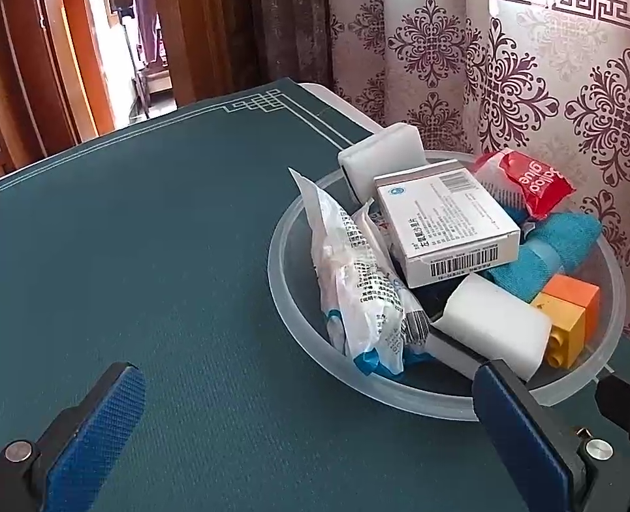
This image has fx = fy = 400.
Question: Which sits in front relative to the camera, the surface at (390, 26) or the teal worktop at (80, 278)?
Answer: Comparing the surface at (390, 26) and the teal worktop at (80, 278), the smaller distance from the camera belongs to the teal worktop at (80, 278).

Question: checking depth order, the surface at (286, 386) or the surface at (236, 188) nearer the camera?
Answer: In this photo, of the surface at (286, 386) and the surface at (236, 188), the one closer to the camera is the surface at (286, 386).

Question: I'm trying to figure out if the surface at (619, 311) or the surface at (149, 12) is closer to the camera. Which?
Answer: Looking at the surface at (619, 311) and the surface at (149, 12), what sits nearer the lens is the surface at (619, 311).

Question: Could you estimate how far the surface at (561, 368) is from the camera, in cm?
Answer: The surface at (561, 368) has a depth from the camera of 17.8 cm.

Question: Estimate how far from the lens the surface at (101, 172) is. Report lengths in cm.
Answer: The surface at (101, 172) is at a depth of 40.6 cm.

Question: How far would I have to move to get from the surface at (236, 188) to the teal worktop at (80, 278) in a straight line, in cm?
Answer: Between the surface at (236, 188) and the teal worktop at (80, 278), the distance is 16.0 cm.

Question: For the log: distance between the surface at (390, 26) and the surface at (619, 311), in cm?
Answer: In the real scene, the surface at (390, 26) and the surface at (619, 311) are separated by 52.5 cm, point to point.

